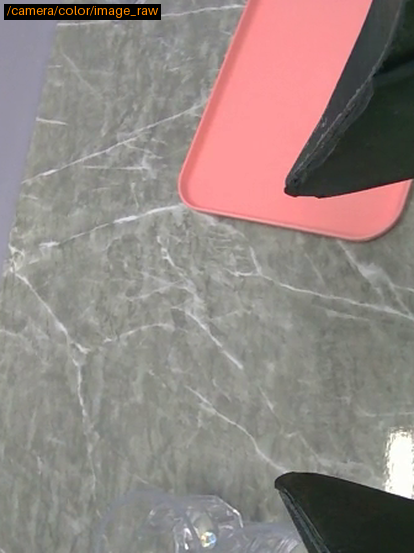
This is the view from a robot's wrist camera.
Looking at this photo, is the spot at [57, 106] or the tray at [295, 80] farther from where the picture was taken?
The spot at [57, 106].
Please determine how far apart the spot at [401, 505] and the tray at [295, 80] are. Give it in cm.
Approx. 42.8 cm.
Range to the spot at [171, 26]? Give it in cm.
Approx. 58.7 cm.
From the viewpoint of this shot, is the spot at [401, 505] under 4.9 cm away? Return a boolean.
False
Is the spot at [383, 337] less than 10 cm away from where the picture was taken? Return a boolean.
False
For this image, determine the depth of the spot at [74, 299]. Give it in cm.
Approx. 52.9 cm.
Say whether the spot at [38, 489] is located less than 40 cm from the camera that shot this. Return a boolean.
False
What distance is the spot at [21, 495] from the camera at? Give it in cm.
Approx. 48.2 cm.
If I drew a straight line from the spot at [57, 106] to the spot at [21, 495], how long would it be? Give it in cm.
Approx. 47.1 cm.
